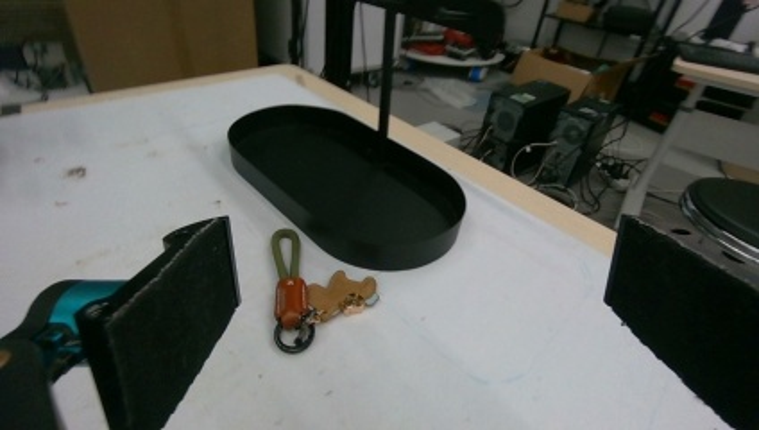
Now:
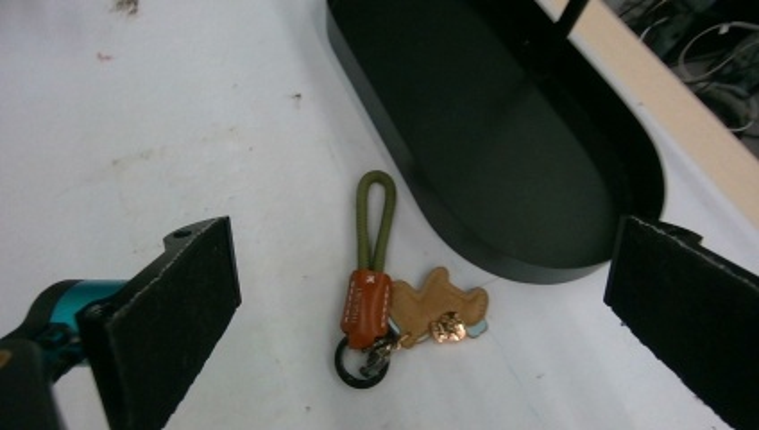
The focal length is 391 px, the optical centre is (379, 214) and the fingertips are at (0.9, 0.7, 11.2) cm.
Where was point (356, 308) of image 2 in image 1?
[283, 301]
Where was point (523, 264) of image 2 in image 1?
[398, 246]
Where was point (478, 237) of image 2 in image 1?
[363, 242]
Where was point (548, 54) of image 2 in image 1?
[381, 151]
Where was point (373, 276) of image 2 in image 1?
[291, 280]
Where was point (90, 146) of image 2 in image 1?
[55, 256]
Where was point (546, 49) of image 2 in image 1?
[380, 149]
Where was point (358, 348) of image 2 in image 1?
[291, 328]
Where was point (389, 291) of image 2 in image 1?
[305, 289]
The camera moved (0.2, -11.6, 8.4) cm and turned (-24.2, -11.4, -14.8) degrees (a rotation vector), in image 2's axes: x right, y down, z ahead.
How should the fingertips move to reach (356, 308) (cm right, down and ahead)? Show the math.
In image 1: (283, 301)
Lens distortion: small
Without the rotation = (283, 301) rotated by (24.2, 11.4, 14.8) degrees = (365, 118)
Disparity in y = 118 - 308 = -190 px
Pixels from centre = 118 - 214 = -96 px
Depth = (focal length · move down - pixels from centre · move ahead) / disparity = (391 · (-11.6) - (-96) · 8.4) / (-190) = (-4535.6 - (-806.4)) / (-190) = -3729.2 / (-190) = 19.6 cm
Right of the camera = (x - centre x) · depth / focal length = (356 - 379) · 19.6 / 391 = -1.2 cm
Down from the camera = (y - centre y) · depth / focal length = (308 - 214) · 19.6 / 391 = 4.7 cm
Offset = (right, down, depth) - fingertips = (-1.2, 4.7, 19.6) - (0.9, 0.7, 11.2) = (-2.1, 4.0, 8.4) cm
Between the fingers? no
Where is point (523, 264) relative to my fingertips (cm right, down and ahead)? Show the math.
In image 1: (398, 246)
Lens distortion: small
Without the rotation = (398, 246) rotated by (24.2, 11.4, 14.8) degrees = (494, 90)
Disparity in y = 90 - 264 = -174 px
Pixels from centre = 90 - 214 = -124 px
Depth = (focal length · move down - pixels from centre · move ahead) / disparity = (391 · (-11.6) - (-124) · 8.4) / (-174) = (-4535.6 - (-1041.6)) / (-174) = -3494 / (-174) = 20.1 cm
Right of the camera = (x - centre x) · depth / focal length = (523 - 379) · 20.1 / 391 = 7.4 cm
Down from the camera = (y - centre y) · depth / focal length = (264 - 214) · 20.1 / 391 = 2.6 cm
Offset = (right, down, depth) - fingertips = (7.4, 2.6, 20.1) - (0.9, 0.7, 11.2) = (6.5, 1.9, 8.9) cm
Between the fingers? no
